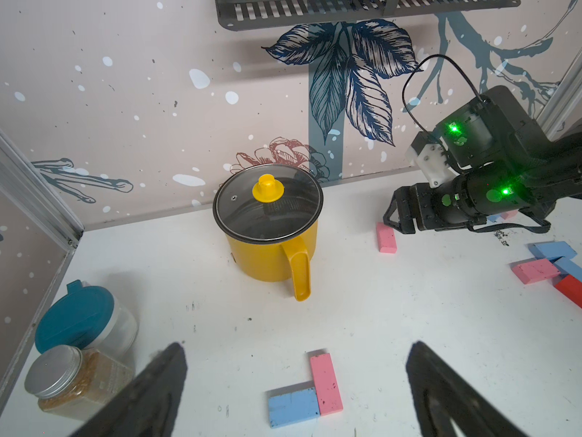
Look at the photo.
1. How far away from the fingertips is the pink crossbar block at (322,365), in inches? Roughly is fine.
Estimated at 11 in.
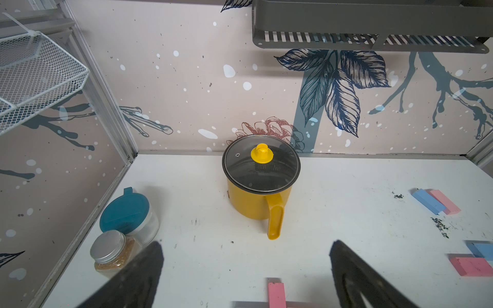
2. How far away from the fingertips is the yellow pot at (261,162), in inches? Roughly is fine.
Estimated at 11 in.
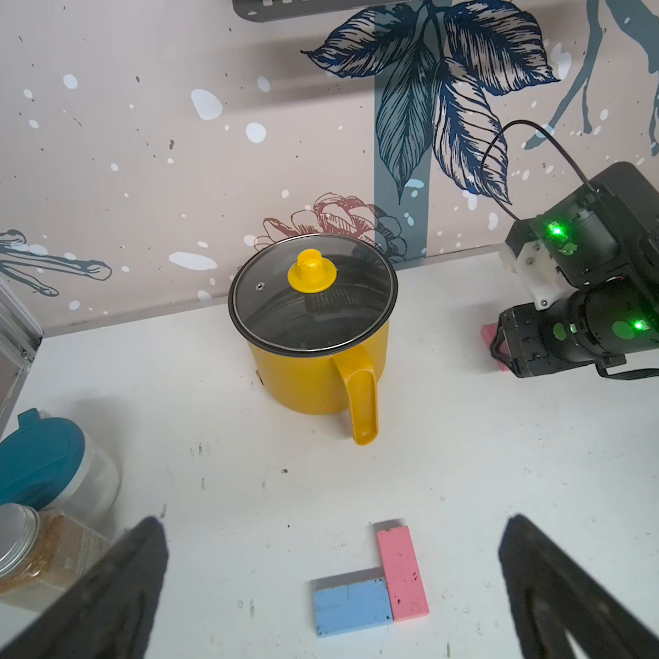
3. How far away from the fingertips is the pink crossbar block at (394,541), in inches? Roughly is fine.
Estimated at 10 in.
